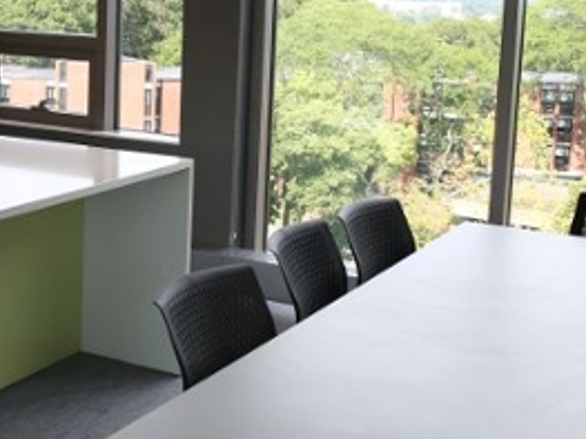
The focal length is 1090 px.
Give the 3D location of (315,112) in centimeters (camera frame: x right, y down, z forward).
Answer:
(11, -55, 563)

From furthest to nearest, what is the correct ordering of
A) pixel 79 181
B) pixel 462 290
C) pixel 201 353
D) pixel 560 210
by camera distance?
1. pixel 560 210
2. pixel 79 181
3. pixel 462 290
4. pixel 201 353

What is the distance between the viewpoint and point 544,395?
2438mm

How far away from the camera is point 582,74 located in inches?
202

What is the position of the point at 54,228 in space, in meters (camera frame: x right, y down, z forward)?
(-1.00, 0.04, 4.50)

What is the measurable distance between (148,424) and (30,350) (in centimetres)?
245

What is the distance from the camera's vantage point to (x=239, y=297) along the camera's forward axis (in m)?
2.84

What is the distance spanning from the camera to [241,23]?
18.1 ft

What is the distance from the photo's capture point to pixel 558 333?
114 inches

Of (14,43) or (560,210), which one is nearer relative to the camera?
(560,210)

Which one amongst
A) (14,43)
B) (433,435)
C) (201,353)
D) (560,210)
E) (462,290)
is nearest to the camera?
(433,435)

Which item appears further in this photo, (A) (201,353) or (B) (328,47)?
(B) (328,47)

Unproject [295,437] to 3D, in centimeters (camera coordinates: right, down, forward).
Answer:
(0, 41, 212)

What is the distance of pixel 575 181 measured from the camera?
17.1 ft

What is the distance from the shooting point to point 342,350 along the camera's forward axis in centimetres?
263

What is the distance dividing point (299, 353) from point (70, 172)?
1742 millimetres

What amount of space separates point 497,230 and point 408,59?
155cm

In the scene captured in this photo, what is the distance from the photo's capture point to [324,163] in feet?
18.6

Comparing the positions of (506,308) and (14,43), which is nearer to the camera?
(506,308)

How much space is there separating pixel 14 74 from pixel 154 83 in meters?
1.00

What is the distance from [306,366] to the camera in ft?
8.23

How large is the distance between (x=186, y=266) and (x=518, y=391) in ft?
7.44

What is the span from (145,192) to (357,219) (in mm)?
1113
